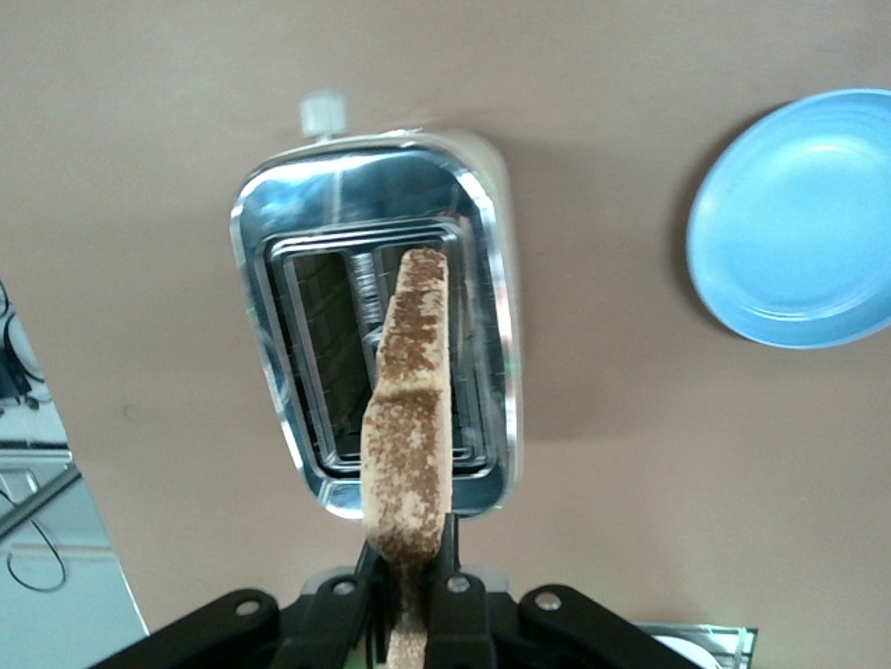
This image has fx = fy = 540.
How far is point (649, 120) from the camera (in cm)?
42.0
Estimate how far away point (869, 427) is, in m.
0.495
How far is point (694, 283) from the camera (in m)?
0.446
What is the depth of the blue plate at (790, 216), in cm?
43.2
